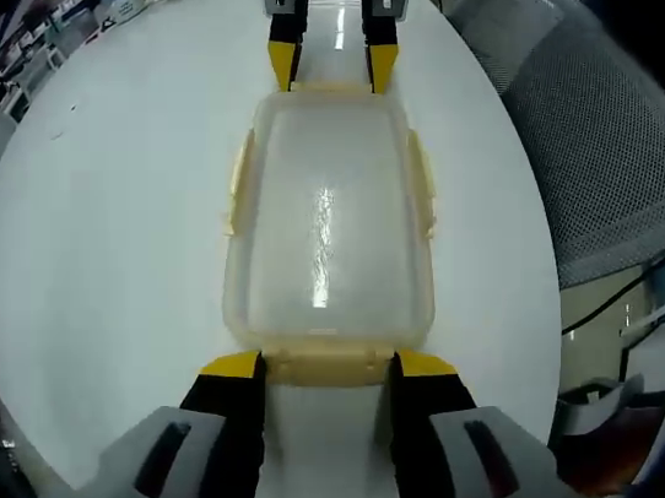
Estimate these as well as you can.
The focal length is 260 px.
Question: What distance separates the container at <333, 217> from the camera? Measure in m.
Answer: About 0.139 metres from the camera.

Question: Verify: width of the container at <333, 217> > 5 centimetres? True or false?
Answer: true

